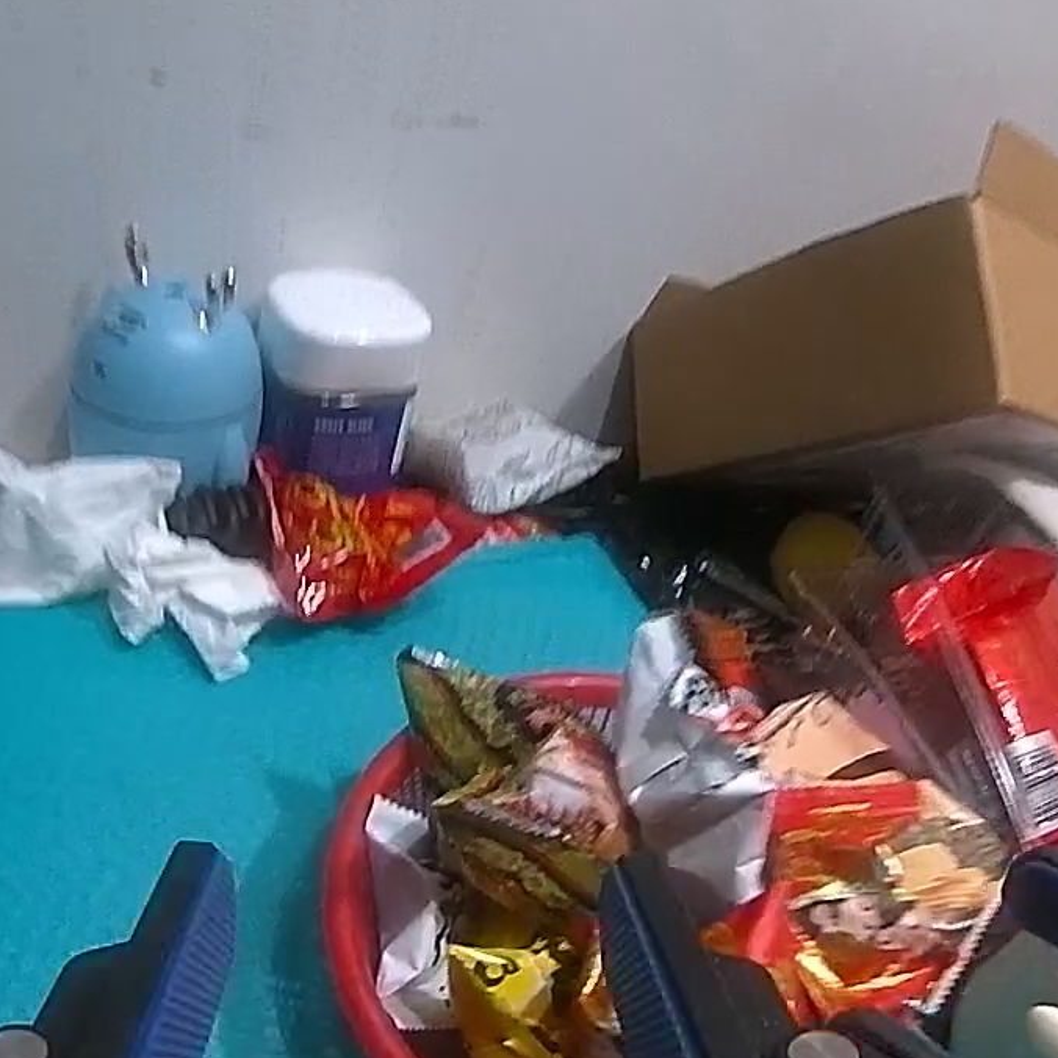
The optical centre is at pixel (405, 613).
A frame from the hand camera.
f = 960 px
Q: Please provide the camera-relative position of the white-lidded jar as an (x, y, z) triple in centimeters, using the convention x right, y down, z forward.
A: (-2.5, -11.8, 38.8)
